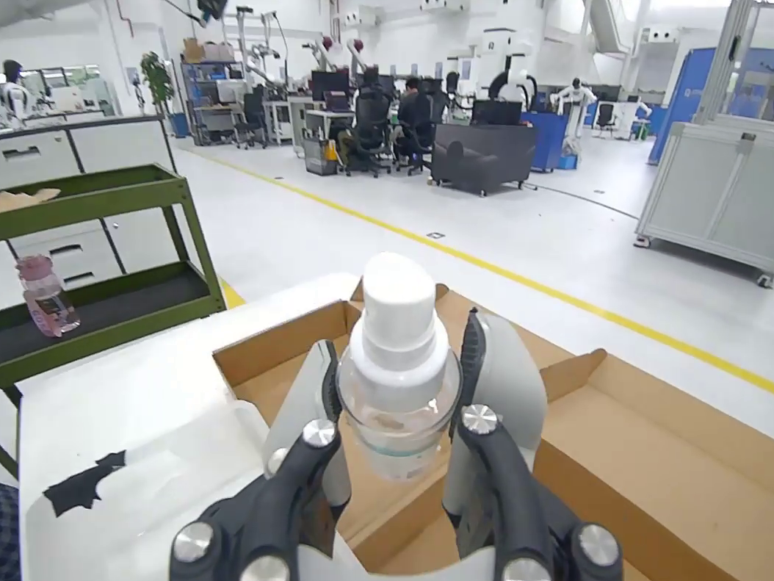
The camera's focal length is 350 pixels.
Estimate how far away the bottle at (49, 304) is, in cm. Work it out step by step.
True size ≈ 21.6 cm
Edge pixels: (26, 257), (63, 333)
Size in pixels = √((63 − 26)² + (333 − 257)²) = 85 px
Distance = focal length × true size ÷ size in pixels = 350 × 21.6 ÷ 85 = 88.9 cm
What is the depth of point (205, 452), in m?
0.352
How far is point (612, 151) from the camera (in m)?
4.979
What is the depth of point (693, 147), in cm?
188.9
